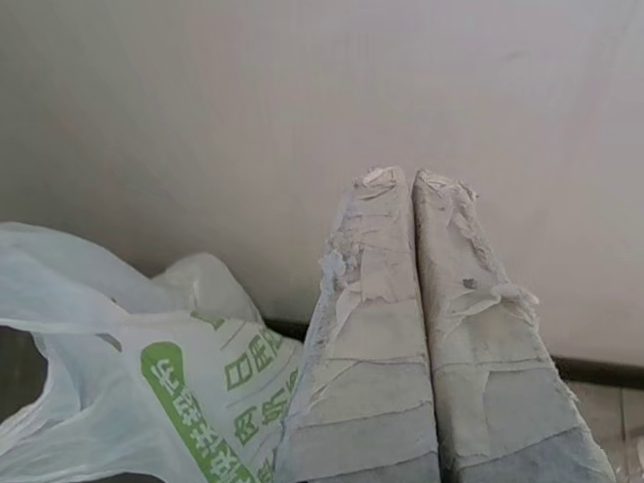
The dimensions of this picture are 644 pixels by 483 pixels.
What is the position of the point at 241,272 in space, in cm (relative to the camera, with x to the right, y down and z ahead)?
(-8.8, 3.3, 70.1)

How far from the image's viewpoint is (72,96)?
511 millimetres

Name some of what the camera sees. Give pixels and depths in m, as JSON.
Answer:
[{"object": "trash bag", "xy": [100, 380], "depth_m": 0.418}]

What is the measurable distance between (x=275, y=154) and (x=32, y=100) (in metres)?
0.204

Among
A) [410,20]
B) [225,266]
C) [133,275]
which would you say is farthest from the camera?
[225,266]

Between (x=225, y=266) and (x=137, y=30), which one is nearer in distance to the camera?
(x=137, y=30)

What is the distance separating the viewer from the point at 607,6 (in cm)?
36.0

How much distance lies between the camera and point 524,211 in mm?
527

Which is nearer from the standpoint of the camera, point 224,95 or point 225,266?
point 224,95

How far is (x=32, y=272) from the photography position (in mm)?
392

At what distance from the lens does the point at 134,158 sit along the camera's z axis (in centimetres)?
56.5

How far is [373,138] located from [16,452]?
0.325 metres

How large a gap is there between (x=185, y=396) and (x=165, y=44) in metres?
0.249

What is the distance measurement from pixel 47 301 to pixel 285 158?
22.2 cm

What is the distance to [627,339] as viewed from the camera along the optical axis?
0.676 m

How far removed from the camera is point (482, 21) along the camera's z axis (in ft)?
1.265

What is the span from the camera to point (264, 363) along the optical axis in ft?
1.696

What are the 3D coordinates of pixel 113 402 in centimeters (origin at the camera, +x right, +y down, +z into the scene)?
(-13.6, 10.6, 42.2)
